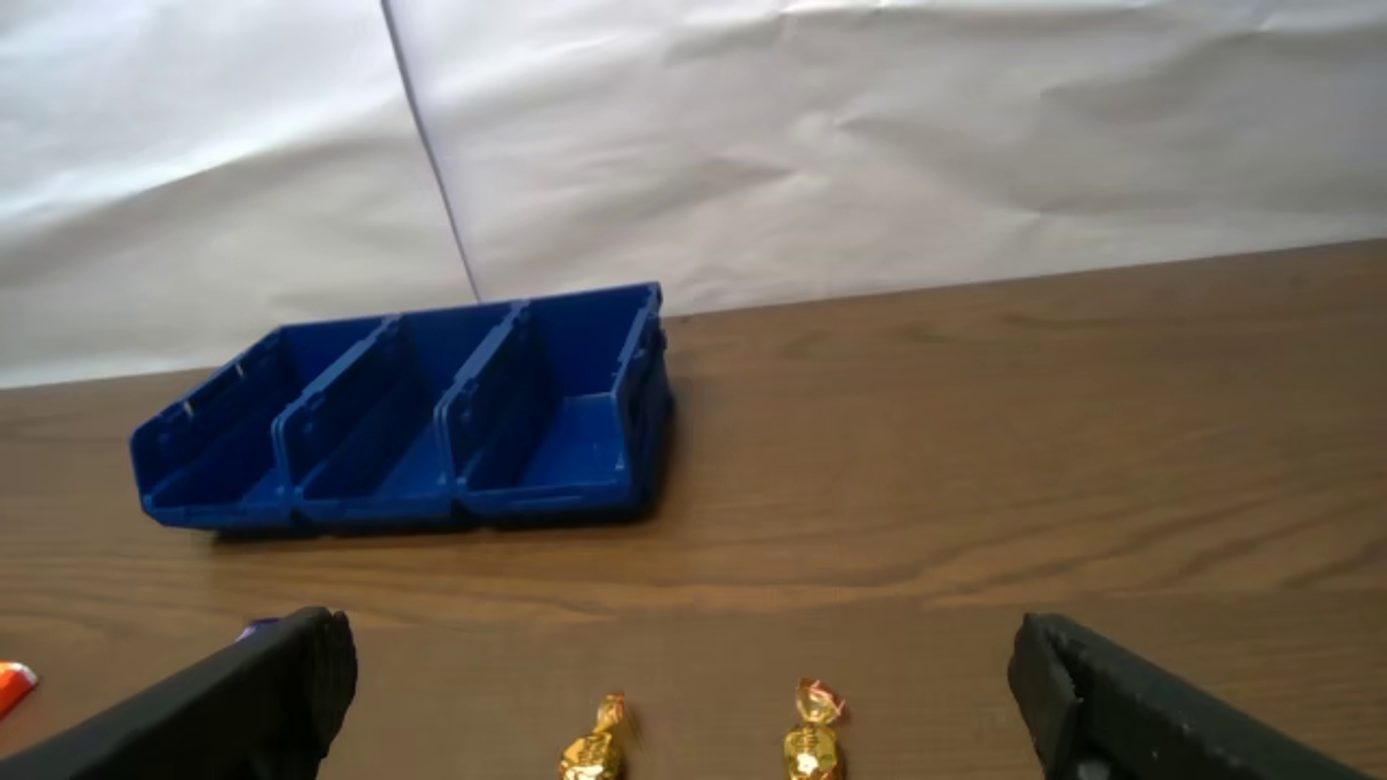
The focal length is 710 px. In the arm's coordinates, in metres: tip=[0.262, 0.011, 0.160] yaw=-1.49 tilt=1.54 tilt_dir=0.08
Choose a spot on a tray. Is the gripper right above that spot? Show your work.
Tray: at (415, 417)
Spot straight below the gripper: below the picture
Gap right in the picture ≈ -0.229 m
Gap up in the picture ≈ 0.350 m
Picture right, in the arm's axes = (cos(yaw), sin(yaw)) = (cos(-1.49), sin(-1.49)) = (0.081, -0.997)
Picture up, in the arm's axes = (-sin(yaw), cos(yaw)) = (0.997, 0.081)
Move = gap right × picture right + gap up × picture up = -0.229 × (0.081, -0.997) + 0.350 × (0.997, 0.081) = (0.330, 0.257) m
Goal = tip + move = (0.262, 0.011) + (0.330, 0.257) = (0.592, 0.268) m
Distance to move = √(0.330² + 0.257²) = 0.418 m
Lined up (within 0.02 m)? 0.418 ≥ 0.02, so no
